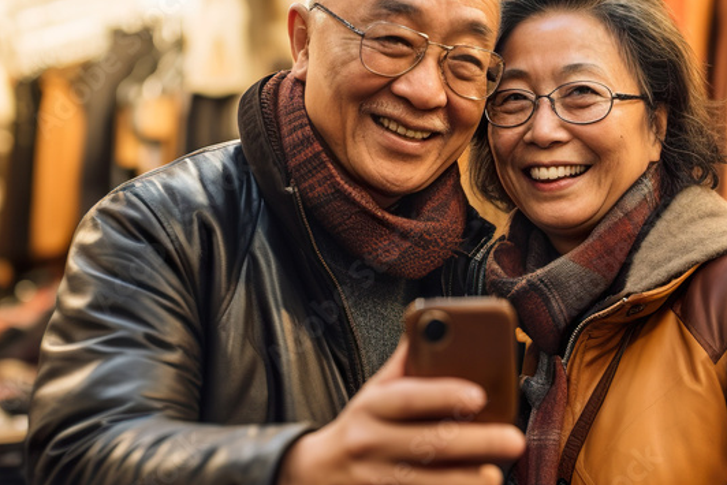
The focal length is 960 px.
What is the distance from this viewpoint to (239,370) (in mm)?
1292

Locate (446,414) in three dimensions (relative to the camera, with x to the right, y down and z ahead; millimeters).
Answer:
(72, 151, 834)

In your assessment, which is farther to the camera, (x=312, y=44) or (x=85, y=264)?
(x=312, y=44)

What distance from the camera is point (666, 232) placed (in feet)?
4.96

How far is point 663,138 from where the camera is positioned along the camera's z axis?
1.70 m

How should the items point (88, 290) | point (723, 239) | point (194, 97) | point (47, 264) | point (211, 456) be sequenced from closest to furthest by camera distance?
point (211, 456)
point (88, 290)
point (723, 239)
point (194, 97)
point (47, 264)

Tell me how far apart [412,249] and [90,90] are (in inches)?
175

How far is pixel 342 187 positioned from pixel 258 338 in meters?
0.25

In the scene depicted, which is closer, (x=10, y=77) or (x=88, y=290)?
(x=88, y=290)

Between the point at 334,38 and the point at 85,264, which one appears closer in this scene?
the point at 85,264

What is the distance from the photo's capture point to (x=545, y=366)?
1561 millimetres

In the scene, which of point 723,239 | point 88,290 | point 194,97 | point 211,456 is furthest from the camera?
point 194,97

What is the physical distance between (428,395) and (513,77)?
94 centimetres

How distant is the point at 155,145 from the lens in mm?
5139

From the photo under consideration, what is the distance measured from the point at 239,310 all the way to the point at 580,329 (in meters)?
0.53

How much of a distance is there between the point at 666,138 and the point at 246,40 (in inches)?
143

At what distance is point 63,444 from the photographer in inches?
41.4

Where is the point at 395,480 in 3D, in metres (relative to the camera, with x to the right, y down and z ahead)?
(0.03, 0.21, 0.84)

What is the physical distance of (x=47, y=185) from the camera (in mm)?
5702

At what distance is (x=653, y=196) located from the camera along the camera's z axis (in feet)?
5.29

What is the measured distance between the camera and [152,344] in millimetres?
1168

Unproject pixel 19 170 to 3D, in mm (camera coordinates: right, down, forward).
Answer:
(-1974, -412, 5872)

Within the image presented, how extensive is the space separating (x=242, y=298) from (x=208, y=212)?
0.43 ft
